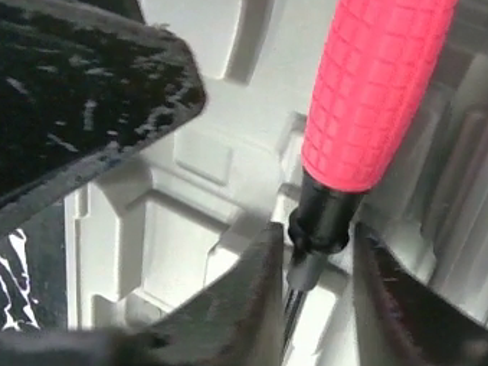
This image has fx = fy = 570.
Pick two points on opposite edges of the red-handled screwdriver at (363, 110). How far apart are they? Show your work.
True span ≈ 2.2 cm
Edges: (313, 94), (409, 126)
Apparent span = sqrt((409 - 313)^2 + (126 - 94)^2) = 101 px
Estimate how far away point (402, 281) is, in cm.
10.1
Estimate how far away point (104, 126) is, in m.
0.078
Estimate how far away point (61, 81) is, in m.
0.071
